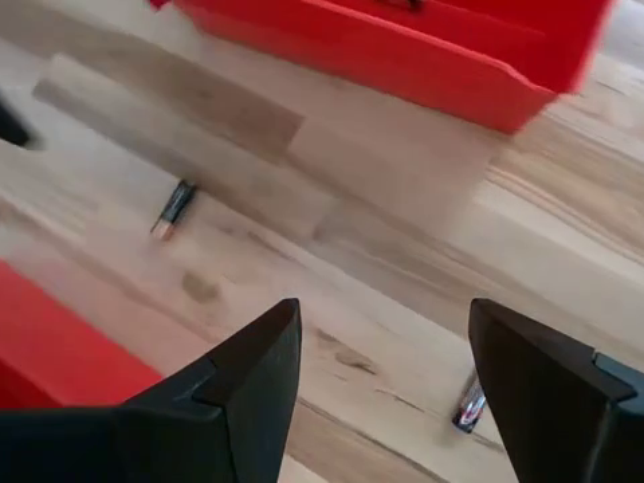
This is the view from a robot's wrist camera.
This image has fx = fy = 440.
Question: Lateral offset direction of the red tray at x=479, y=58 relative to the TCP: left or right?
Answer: Right

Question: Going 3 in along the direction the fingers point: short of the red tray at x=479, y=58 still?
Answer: Yes

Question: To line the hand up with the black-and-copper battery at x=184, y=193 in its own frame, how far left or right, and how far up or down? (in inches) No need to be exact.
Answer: Left: 5 in, down: 1 in

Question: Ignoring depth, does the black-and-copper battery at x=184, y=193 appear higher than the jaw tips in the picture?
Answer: Yes

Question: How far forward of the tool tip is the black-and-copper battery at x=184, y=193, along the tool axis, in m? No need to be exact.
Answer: Around 0.23 m

